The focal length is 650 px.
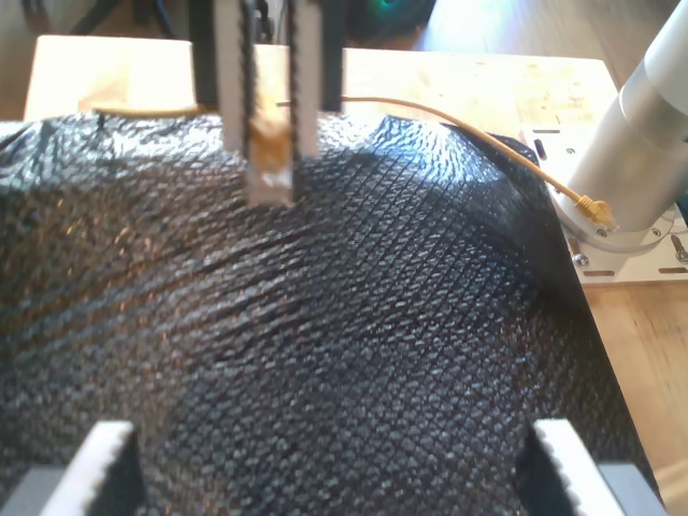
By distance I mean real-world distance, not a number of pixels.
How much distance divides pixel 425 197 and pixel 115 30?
137.0 centimetres

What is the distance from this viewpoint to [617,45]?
2.093 m

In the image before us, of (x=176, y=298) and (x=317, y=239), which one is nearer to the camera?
(x=176, y=298)

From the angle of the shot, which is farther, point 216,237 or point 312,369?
point 216,237

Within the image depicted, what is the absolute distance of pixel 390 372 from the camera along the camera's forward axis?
0.410m

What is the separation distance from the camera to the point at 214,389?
1.277 feet

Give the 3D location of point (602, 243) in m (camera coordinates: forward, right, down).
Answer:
(0.573, 0.223, -0.017)

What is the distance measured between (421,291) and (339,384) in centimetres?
8.8

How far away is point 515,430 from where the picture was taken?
415 mm

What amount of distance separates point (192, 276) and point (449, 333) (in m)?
0.171

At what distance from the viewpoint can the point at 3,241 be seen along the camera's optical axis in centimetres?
41.6

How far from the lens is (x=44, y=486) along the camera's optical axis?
10.8 cm

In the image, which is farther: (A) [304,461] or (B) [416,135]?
(B) [416,135]

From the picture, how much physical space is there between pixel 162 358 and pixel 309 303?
9.6 centimetres

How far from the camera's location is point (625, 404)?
44.3cm

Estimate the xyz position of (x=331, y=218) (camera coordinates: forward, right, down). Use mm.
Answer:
(461, -10, -31)

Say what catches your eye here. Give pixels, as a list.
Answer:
- cable (452, 120)

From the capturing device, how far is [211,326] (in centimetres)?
40.8
